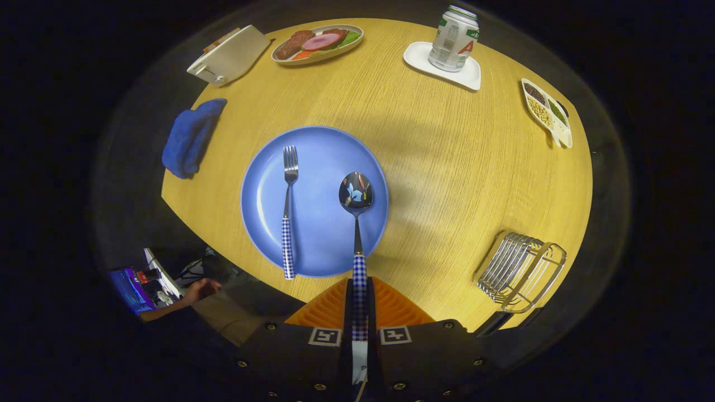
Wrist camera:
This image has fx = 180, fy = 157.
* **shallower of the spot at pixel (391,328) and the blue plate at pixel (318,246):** spot at pixel (391,328)
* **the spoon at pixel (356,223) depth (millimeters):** 193
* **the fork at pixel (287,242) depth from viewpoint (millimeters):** 201
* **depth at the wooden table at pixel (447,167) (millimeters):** 208
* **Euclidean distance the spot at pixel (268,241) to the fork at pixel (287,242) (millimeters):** 43
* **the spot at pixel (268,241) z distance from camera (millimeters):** 219
